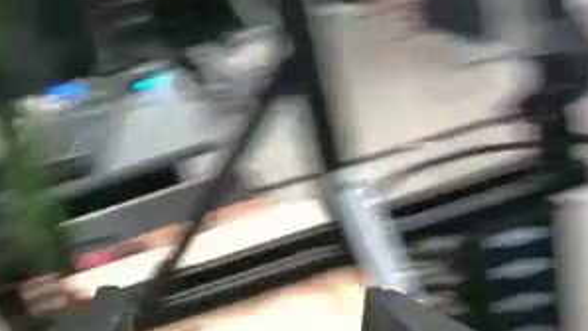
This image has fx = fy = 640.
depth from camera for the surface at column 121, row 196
Roughly 0.939 meters
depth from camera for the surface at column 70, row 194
Roughly 0.911 meters
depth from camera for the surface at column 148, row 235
Roughly 0.893 meters
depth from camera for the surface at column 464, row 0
Roughly 4.247 meters
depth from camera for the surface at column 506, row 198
Roughly 0.713 meters
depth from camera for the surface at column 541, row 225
Roughly 0.715 meters
